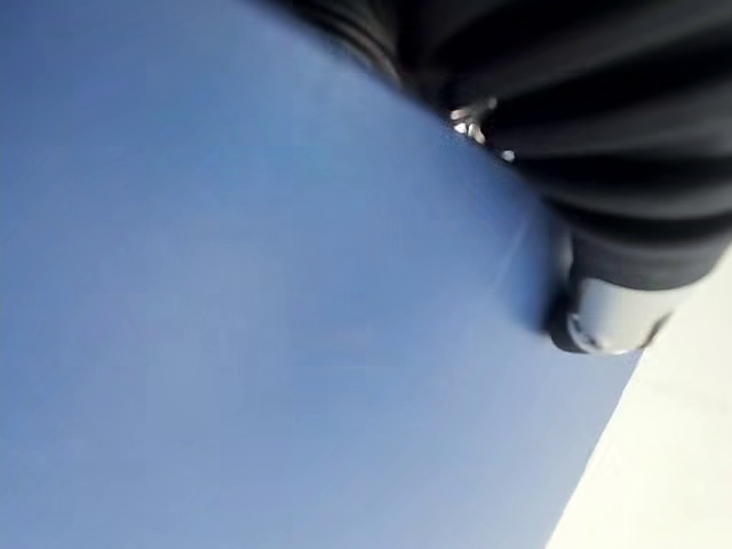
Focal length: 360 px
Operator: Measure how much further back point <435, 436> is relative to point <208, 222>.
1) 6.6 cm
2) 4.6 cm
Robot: 1) 6.6 cm
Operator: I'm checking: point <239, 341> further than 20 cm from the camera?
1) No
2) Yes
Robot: 1) No
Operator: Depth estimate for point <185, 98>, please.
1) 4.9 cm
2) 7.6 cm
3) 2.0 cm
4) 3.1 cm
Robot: 2) 7.6 cm
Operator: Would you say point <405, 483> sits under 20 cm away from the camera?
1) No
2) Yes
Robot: 2) Yes
